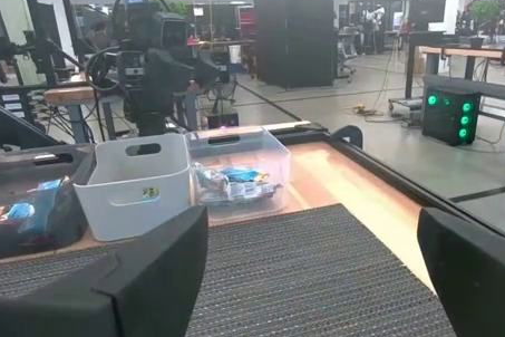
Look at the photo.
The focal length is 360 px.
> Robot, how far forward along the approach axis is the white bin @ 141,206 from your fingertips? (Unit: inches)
Around 11.8 in forward.
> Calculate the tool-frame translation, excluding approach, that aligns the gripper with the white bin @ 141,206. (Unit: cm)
It's 18.9 cm left and 14.7 cm down in the gripper's frame.
